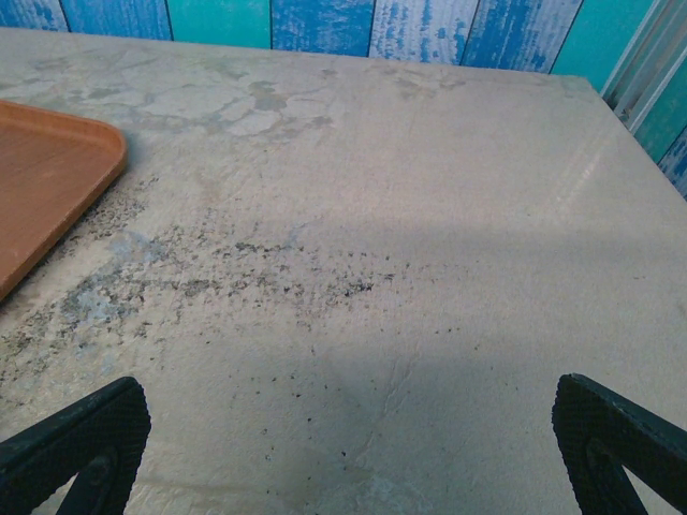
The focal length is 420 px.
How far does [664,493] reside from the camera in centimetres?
6.3

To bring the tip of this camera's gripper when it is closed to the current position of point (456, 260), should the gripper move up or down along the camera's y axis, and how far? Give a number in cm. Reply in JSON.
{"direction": "up", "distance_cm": 3.0}

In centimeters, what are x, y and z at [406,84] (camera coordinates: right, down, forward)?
(5.6, -15.2, 37.4)

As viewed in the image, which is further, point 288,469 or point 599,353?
point 599,353

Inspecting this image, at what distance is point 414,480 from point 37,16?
0.493m

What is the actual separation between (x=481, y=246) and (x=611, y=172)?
0.482ft

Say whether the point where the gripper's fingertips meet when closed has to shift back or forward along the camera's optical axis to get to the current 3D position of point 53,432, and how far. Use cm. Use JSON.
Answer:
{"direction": "back", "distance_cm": 2.7}

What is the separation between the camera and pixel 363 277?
0.740 feet

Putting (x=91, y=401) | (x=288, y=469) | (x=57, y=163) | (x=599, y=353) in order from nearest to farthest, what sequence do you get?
1. (x=91, y=401)
2. (x=288, y=469)
3. (x=599, y=353)
4. (x=57, y=163)

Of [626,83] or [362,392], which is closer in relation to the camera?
[362,392]

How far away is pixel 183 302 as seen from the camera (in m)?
0.205

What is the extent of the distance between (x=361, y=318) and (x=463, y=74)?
296mm

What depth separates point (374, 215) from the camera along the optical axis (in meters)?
0.258

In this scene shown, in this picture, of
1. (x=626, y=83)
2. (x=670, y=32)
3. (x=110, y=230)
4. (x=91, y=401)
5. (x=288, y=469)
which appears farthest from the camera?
(x=626, y=83)

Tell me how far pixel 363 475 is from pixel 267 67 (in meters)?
0.336

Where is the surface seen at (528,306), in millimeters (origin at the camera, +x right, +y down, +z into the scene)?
(98, 27, 223)

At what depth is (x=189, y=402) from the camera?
173mm

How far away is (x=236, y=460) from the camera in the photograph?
16.0 cm

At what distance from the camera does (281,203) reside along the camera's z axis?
0.844ft

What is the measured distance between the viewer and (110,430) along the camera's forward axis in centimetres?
8.2

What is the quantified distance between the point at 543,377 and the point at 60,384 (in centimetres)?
21.3

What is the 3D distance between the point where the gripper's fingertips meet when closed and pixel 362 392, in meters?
0.092

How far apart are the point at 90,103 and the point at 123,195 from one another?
11.3cm

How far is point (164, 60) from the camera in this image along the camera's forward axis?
1.188ft

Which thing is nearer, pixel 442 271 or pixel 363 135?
pixel 442 271

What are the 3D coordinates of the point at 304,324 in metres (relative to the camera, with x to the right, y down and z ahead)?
(-0.019, 0.033, 0.203)

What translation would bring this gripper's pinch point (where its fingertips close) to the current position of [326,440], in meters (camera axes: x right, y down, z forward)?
(-0.008, 0.042, 0.073)
